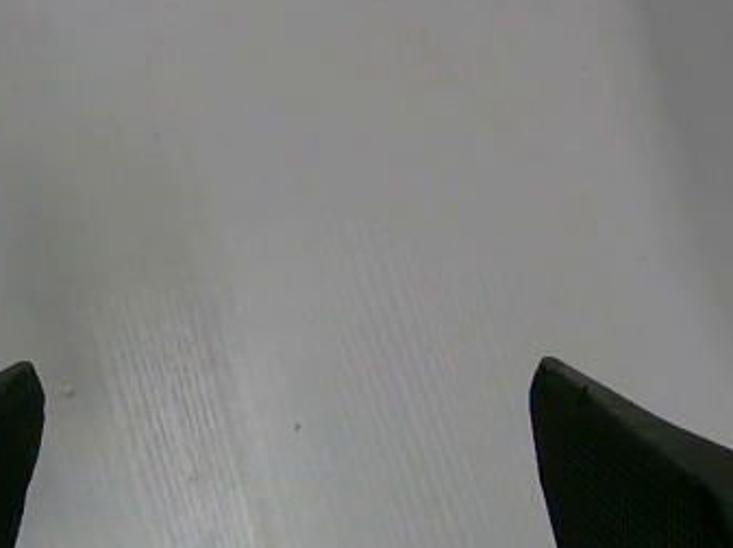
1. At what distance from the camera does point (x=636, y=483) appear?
Along the camera's viewing axis, point (x=636, y=483) is 0.108 m out.
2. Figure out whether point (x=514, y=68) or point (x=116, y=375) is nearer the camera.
In the depth comparison of point (x=116, y=375) and point (x=514, y=68), the closer one is point (x=116, y=375).
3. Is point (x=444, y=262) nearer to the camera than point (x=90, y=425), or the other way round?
From the camera's viewpoint, the closer of point (x=90, y=425) and point (x=444, y=262) is point (x=90, y=425).
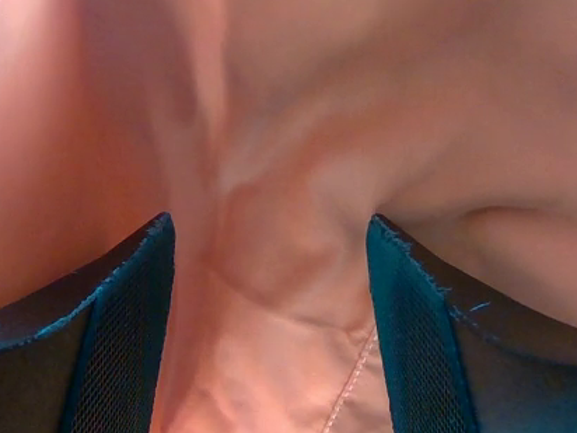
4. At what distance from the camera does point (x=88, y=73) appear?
Along the camera's viewing axis, point (x=88, y=73) is 0.161 m out.
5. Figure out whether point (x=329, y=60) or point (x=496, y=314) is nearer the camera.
In the depth comparison of point (x=496, y=314) and point (x=329, y=60), the closer one is point (x=496, y=314).
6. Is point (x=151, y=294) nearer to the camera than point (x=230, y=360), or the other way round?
From the camera's viewpoint, the closer of point (x=230, y=360) and point (x=151, y=294) is point (x=151, y=294).
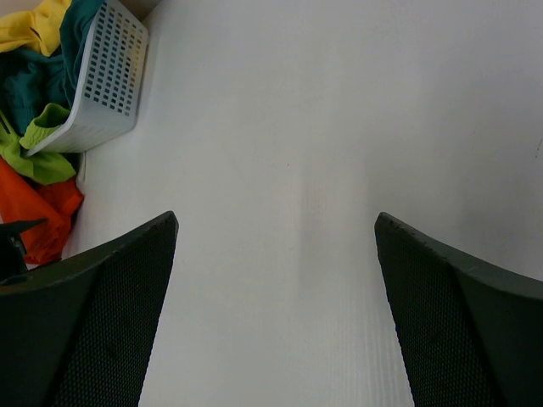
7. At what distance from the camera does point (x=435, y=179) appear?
Along the camera's viewing axis, point (x=435, y=179) is 0.231 m out.
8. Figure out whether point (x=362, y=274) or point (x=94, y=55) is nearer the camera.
In the depth comparison of point (x=94, y=55) and point (x=362, y=274), the closer one is point (x=362, y=274).
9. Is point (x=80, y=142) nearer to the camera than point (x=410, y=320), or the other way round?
From the camera's viewpoint, the closer of point (x=410, y=320) and point (x=80, y=142) is point (x=410, y=320).
